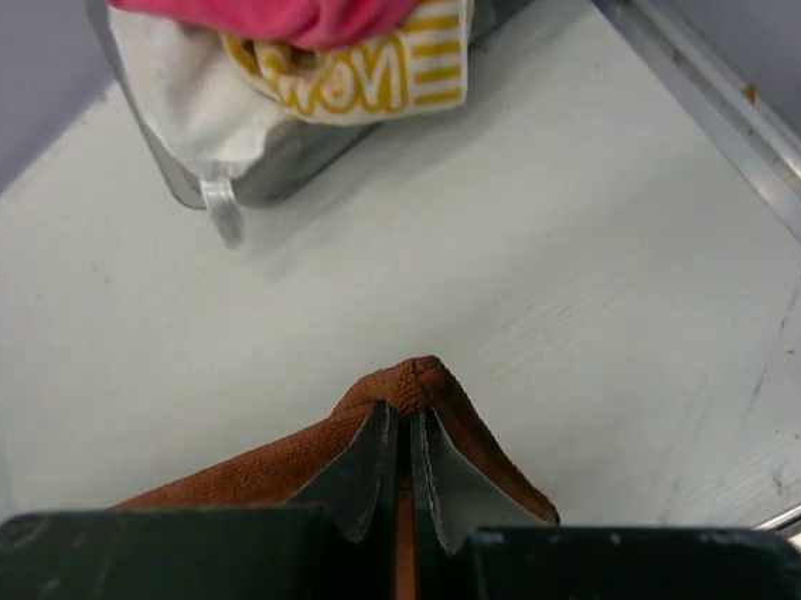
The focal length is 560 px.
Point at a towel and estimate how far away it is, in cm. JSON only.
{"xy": [409, 71], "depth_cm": 38.5}
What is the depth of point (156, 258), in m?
0.578
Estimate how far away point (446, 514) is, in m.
0.077
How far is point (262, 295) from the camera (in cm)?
52.4
